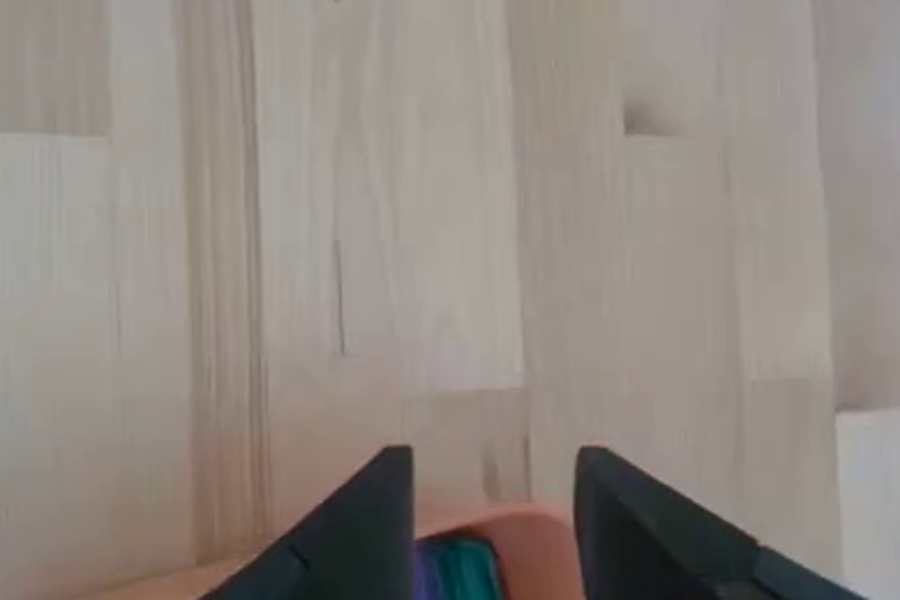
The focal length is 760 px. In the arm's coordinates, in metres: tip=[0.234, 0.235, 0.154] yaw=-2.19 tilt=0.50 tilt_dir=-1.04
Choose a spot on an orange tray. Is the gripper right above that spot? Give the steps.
Orange tray: pixel (538, 585)
Where the gripper would land: (364, 457)
Offset right in the picture ≈ 0.055 m
Offset up in the picture ≈ -0.041 m
Picture right, in the arm's axes = (cos(yaw), sin(yaw)) = (cos(-2.19), sin(-2.19)) = (-0.580, -0.814)
Picture up, in the arm's axes = (-sin(yaw), cos(yaw)) = (0.814, -0.580)
Move = offset right · picture right + offset up · picture up = 0.055 · (-0.580, -0.814) + (-0.041) · (0.814, -0.580) = (-0.065, -0.021) m
Target = tip + move = (0.234, 0.235) + (-0.065, -0.021) = (0.169, 0.214) m
Length of the move = √((-0.065)² + (-0.021)²) = 0.068 m
Lined up (within 0.02 m)? 0.068 ≥ 0.02, so no
